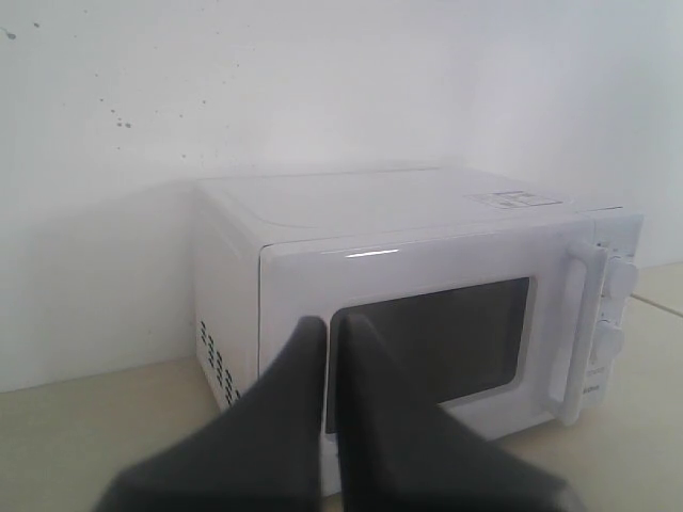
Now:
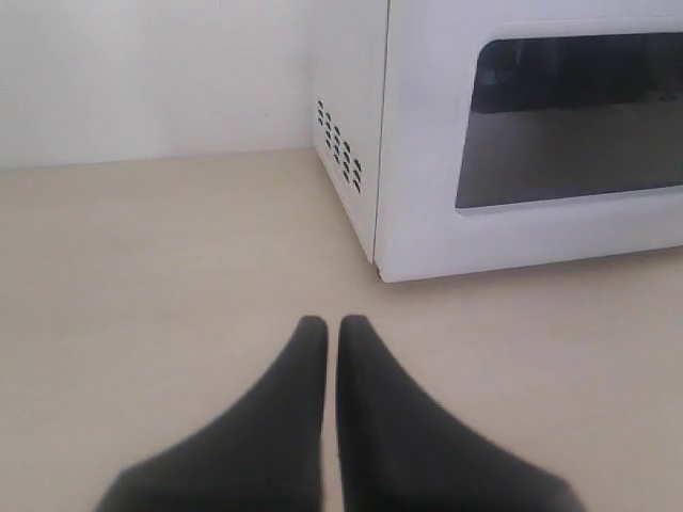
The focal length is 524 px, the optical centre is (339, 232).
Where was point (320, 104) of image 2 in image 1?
[203, 324]
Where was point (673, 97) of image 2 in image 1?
[478, 328]
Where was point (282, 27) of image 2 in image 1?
[165, 256]
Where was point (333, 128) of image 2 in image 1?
[215, 352]
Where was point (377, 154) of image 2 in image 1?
hidden
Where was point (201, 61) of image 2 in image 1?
[85, 291]
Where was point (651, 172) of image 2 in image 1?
[474, 382]
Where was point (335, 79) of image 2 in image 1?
[216, 312]
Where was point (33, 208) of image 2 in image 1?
out of view
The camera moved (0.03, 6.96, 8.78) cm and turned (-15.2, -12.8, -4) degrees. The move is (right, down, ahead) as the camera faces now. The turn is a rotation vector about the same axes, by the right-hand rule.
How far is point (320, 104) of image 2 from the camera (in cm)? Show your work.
In image 1: (203, 324)
Lens distortion: small
With the camera's turn undone = (203, 324) rotated by (15.2, 12.8, 4) degrees = (323, 177)
Disparity in y = 177 − 104 = 73 px
Pixels from centre = 177 − 232 = -55 px
Depth = (focal length × move down − pixels from centre × move ahead) ÷ disparity = (524 × 6.96 − (-55) × 8.78) ÷ 73 = (3647.04 − (-482.9)) ÷ 73 = 4129.94 ÷ 73 = 56.6 cm
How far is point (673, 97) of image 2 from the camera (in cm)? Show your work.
In image 1: (478, 328)
Lens distortion: small
With the camera's turn undone = (478, 328) rotated by (15.2, 12.8, 4) degrees = (608, 204)
Disparity in y = 204 − 97 = 107 px
Pixels from centre = 204 − 232 = -28 px
Depth = (focal length × move down − pixels from centre × move ahead) ÷ disparity = (524 × 6.96 − (-28) × 8.78) ÷ 107 = (3647.04 − (-245.84)) ÷ 107 = 3892.88 ÷ 107 = 36.4 cm
